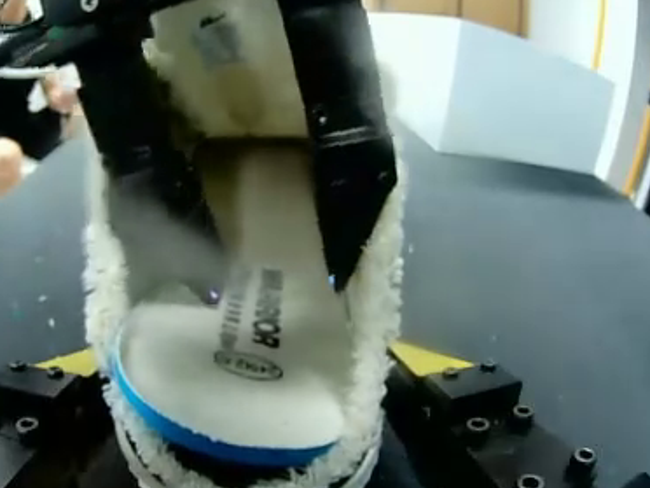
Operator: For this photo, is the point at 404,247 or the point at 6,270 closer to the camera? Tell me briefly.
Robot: The nearer one is the point at 6,270.
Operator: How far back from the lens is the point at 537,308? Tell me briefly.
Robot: Around 18.0 cm.
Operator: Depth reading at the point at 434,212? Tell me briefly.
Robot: It's 25.7 cm away.
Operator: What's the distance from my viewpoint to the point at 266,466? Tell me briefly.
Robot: 6.5 cm from the camera.
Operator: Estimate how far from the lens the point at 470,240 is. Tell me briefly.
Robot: Roughly 23.1 cm.
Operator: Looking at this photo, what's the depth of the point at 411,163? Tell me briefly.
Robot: Maybe 33.7 cm.
